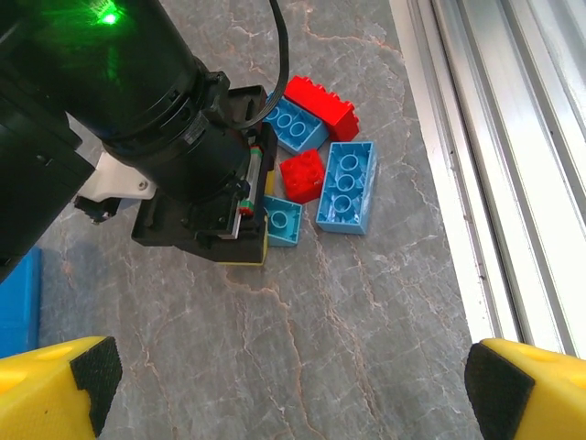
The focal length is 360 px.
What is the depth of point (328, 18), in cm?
34.8
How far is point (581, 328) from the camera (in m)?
0.194
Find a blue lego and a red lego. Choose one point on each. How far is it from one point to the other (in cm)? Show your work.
Blue lego: at (346, 192), depth ≈ 25.2 cm
Red lego: at (336, 114), depth ≈ 26.8 cm
Offset across the image ≈ 6.0 cm
Depth offset = 26.8 − 25.2 = 1.6 cm
Distance = √(offset across the image² + depth offset²) = √(6.0² + 1.6²) = 6.2 cm
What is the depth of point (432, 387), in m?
0.210
